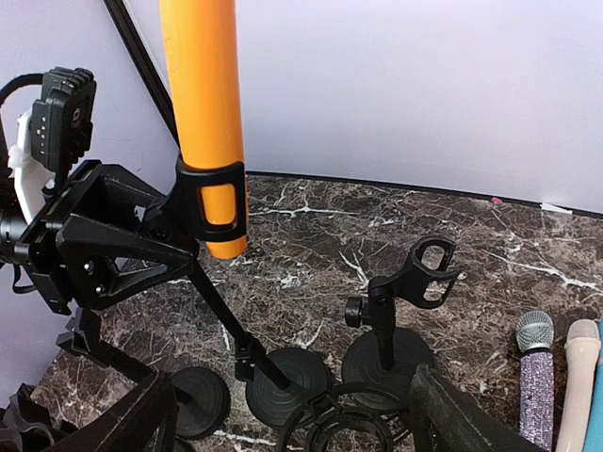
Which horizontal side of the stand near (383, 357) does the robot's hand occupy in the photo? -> left
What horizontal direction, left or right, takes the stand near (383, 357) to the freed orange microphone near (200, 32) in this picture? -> left
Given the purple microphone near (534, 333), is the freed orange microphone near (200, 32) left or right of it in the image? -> left
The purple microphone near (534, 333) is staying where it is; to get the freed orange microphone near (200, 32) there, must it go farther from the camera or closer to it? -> farther
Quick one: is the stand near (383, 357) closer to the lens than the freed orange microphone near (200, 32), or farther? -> farther
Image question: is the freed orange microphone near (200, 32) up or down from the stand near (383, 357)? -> up
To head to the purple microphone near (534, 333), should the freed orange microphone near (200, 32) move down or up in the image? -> down
